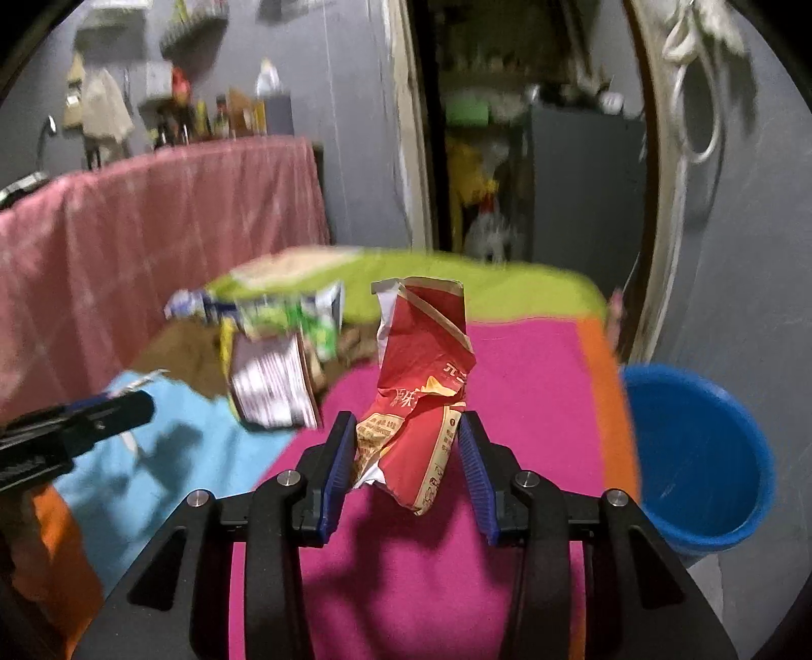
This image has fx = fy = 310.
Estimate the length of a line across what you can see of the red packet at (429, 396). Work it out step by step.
Physical size ≈ 3.5 cm
Endpoints: (378, 381), (464, 406)
Apparent size = √((464 − 378)² + (406 − 381)²) = 90 px
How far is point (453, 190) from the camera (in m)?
1.52
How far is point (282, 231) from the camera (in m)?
0.57
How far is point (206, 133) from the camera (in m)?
0.62
